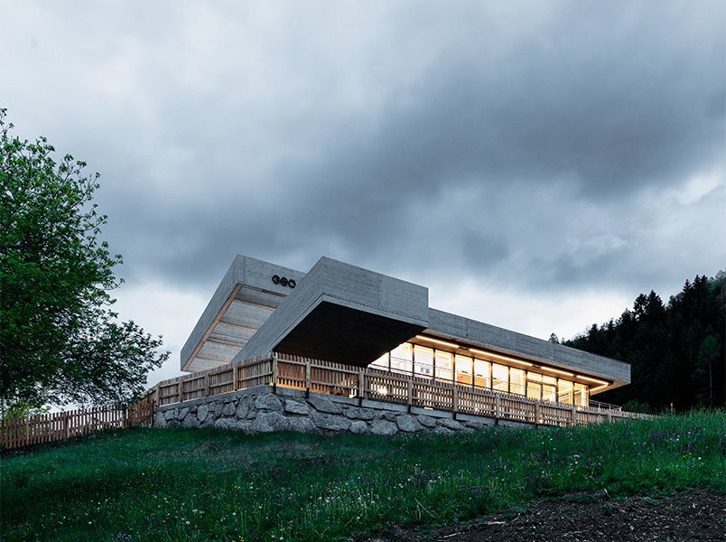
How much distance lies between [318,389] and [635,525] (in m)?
14.7

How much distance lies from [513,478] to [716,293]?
79.6 meters

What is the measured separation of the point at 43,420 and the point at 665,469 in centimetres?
2338

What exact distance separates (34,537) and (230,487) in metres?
3.08

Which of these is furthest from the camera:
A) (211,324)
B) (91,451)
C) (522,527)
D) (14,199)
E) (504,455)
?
(211,324)

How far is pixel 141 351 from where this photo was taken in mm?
17000

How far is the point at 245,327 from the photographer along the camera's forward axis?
115 ft

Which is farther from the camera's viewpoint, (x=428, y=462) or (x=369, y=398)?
(x=369, y=398)

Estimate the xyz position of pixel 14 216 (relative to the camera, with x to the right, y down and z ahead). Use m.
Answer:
(-8.00, -1.26, 15.09)

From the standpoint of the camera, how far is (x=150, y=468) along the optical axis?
14.4m

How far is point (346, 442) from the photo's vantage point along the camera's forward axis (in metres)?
18.3

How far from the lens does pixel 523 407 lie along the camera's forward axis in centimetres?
2642

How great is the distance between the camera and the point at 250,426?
2058 cm

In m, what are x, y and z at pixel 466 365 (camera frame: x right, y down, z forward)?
(5.08, 4.64, 32.28)

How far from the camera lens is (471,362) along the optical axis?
3244 cm

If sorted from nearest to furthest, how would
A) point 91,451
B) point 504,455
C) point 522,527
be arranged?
point 522,527
point 504,455
point 91,451

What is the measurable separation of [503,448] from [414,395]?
31.3 feet

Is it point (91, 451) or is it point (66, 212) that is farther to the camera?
point (91, 451)

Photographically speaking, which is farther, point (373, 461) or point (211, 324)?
point (211, 324)

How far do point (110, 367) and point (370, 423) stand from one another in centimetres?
907

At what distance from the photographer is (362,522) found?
8562mm

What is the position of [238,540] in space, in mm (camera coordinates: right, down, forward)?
(-1562, 3391, 8266)

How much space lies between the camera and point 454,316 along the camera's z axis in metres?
29.9
